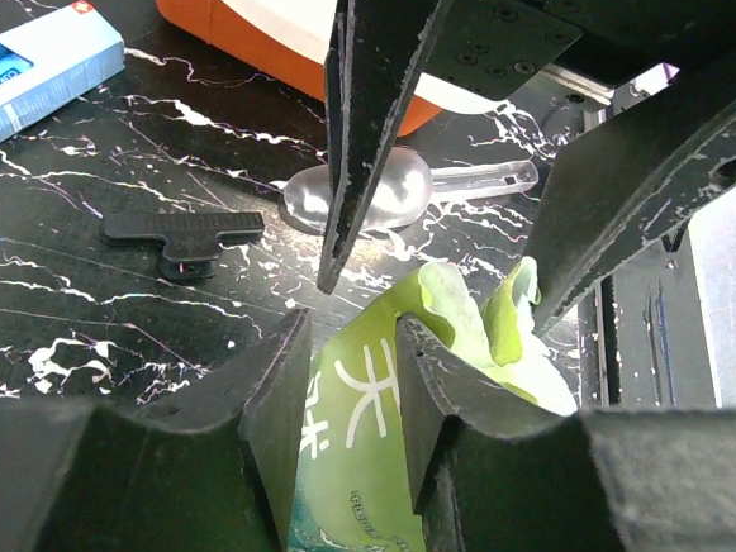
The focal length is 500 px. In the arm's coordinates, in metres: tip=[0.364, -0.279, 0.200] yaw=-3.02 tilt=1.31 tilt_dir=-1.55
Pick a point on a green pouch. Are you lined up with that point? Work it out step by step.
Green pouch: at (351, 496)
Spot straight below the gripper: (324, 345)
Gap right in the image ~ 0.011 m
Gap up in the image ~ -0.048 m
Image right, in the arm's axes = (cos(yaw), sin(yaw)) = (cos(-3.02), sin(-3.02)) = (-0.993, -0.121)
Image up, in the arm's axes = (-sin(yaw), cos(yaw)) = (0.121, -0.993)
Move = gap right * image right + gap up * image up = 0.011 * (-0.993, -0.121) + (-0.048) * (0.121, -0.993) = (-0.017, 0.046) m
New position = tip + move = (0.364, -0.279) + (-0.017, 0.046) = (0.347, -0.233) m
Distance to move = sqrt((-0.017)**2 + 0.046**2) = 0.049 m
Lined up (within 0.02 m)? 0.049 >= 0.02, so no
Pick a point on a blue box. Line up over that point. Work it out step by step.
Blue box: at (44, 62)
Spot straight below the gripper: (324, 345)
Gap right in the image ~ -0.148 m
Gap up in the image ~ 0.186 m
Image right, in the arm's axes = (cos(yaw), sin(yaw)) = (cos(-3.02), sin(-3.02)) = (-0.993, -0.121)
Image up, in the arm's axes = (-sin(yaw), cos(yaw)) = (0.121, -0.993)
Move = gap right * image right + gap up * image up = -0.148 * (-0.993, -0.121) + 0.186 * (0.121, -0.993) = (0.169, -0.167) m
New position = tip + move = (0.364, -0.279) + (0.169, -0.167) = (0.533, -0.446) m
Distance to move = sqrt(0.169**2 + (-0.167)**2) = 0.238 m
Lined up already (within 0.02 m)? 0.238 >= 0.02, so no
